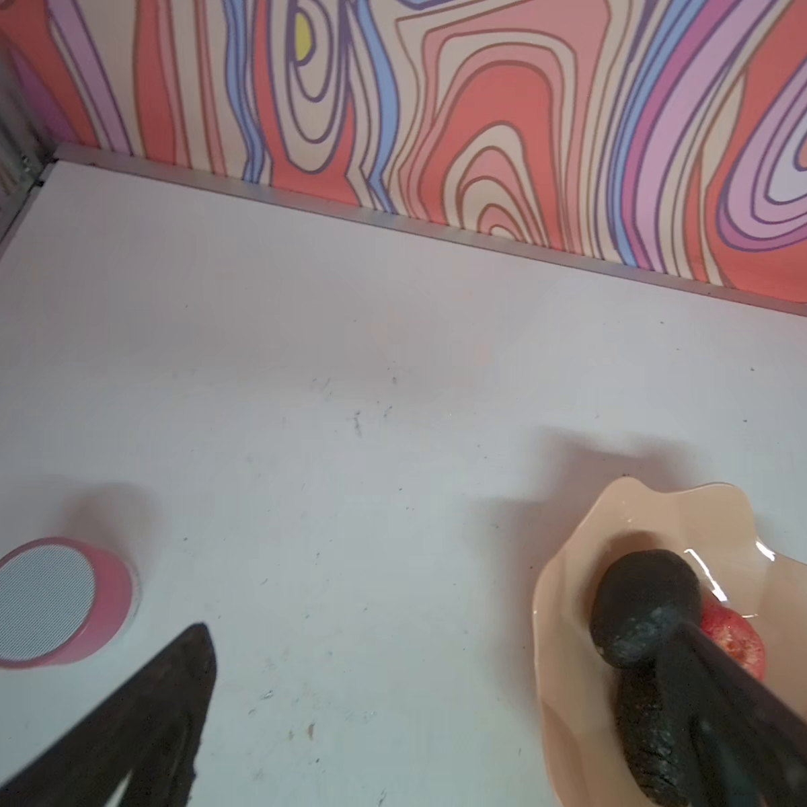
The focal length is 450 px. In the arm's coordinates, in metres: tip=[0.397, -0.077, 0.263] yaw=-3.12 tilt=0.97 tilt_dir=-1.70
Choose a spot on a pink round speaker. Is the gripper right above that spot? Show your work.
Pink round speaker: pixel (51, 606)
Going straight down, the gripper lands at: (351, 657)
Offset right in the image: about -0.165 m
Offset up in the image: about 0.024 m
Image right, in the arm's axes = (cos(yaw), sin(yaw)) = (cos(-3.12), sin(-3.12)) = (-1.000, -0.022)
Image up, in the arm's axes = (-sin(yaw), cos(yaw)) = (0.022, -1.000)
Move = offset right * image right + offset up * image up = -0.165 * (-1.000, -0.022) + 0.024 * (0.022, -1.000) = (0.166, -0.020) m
Goal = tip + move = (0.397, -0.077) + (0.166, -0.020) = (0.563, -0.097) m
Length of the move = sqrt(0.166^2 + (-0.020)^2) = 0.167 m
Lined up (within 0.02 m)? 0.167 >= 0.02, so no
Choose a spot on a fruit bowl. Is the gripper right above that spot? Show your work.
Fruit bowl: pixel (787, 595)
Going straight down, the gripper lands at: (351, 657)
Offset right in the image: about 0.331 m
Offset up in the image: about 0.038 m
Image right, in the arm's axes = (cos(yaw), sin(yaw)) = (cos(-3.12), sin(-3.12)) = (-1.000, -0.022)
Image up, in the arm's axes = (-sin(yaw), cos(yaw)) = (0.022, -1.000)
Move = offset right * image right + offset up * image up = 0.331 * (-1.000, -0.022) + 0.038 * (0.022, -1.000) = (-0.330, -0.045) m
Goal = tip + move = (0.397, -0.077) + (-0.330, -0.045) = (0.067, -0.122) m
Length of the move = sqrt((-0.330)^2 + (-0.045)^2) = 0.333 m
Lined up (within 0.02 m)? 0.333 >= 0.02, so no
